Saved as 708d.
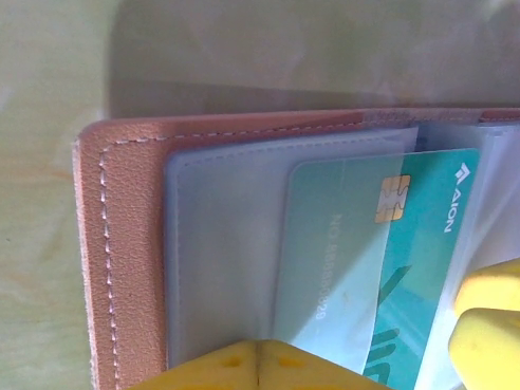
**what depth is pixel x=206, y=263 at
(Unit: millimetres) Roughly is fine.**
77 millimeters

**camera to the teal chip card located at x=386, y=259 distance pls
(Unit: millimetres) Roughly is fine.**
101 millimeters

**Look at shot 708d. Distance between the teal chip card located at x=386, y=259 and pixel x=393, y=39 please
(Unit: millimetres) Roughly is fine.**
51 millimeters

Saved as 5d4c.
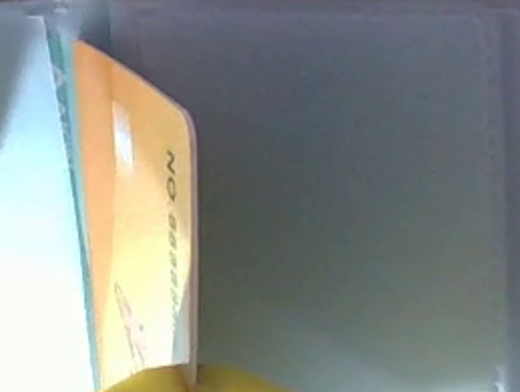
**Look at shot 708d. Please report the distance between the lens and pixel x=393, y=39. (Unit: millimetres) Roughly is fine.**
93 millimeters

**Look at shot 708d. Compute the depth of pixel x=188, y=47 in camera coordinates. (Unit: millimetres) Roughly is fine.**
70 millimeters

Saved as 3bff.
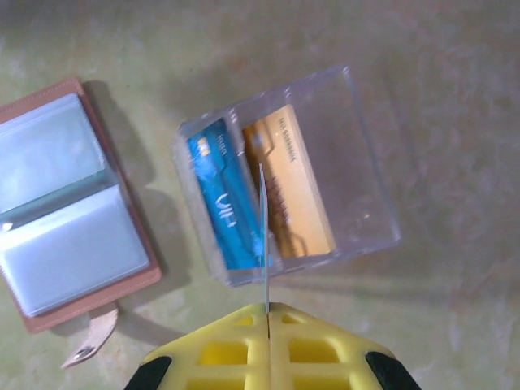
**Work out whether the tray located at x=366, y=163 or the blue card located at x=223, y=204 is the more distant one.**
the tray

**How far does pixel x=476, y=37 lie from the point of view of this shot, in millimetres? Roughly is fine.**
237 millimeters

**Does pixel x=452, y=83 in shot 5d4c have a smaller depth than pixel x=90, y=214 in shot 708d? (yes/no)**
no

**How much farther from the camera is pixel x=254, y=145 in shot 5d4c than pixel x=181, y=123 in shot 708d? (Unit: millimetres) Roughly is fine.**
50 millimeters

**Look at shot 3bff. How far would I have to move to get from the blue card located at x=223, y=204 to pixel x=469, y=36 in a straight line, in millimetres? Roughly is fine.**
223 millimeters

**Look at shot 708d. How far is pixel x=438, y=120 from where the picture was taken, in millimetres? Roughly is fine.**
106 millimeters

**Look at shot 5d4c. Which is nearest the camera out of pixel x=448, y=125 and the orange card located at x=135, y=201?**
pixel x=448, y=125

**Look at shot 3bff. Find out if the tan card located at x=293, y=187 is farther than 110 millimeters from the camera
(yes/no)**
yes

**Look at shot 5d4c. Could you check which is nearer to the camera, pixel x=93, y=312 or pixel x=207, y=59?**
pixel x=207, y=59

